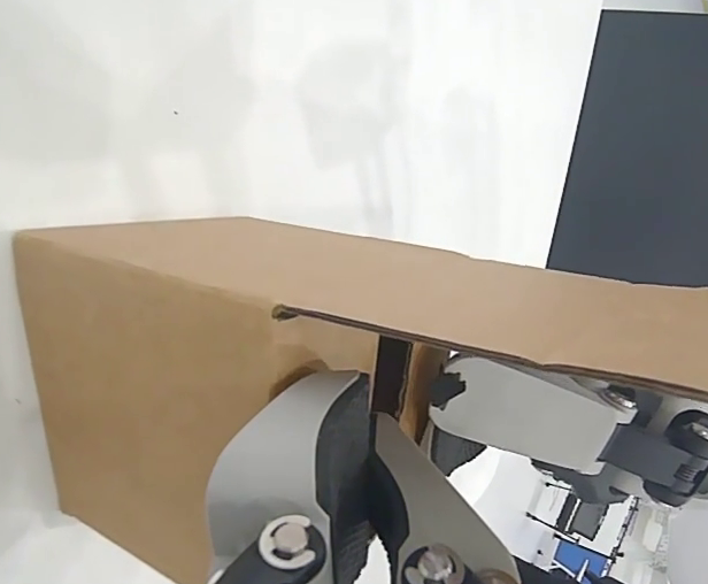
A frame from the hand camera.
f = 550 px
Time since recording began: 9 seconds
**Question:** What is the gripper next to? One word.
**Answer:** Box

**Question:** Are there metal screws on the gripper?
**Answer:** Yes, there are.

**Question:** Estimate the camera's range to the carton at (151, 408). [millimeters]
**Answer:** 122 millimetres.

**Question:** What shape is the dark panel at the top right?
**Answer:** It looks like a four-sided, roughly rectangular panel.

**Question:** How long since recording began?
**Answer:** It has been 9 seconds since recording began.

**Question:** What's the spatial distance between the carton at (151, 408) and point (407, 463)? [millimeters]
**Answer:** 59 millimetres.

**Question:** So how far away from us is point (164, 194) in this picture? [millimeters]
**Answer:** 171 millimetres.

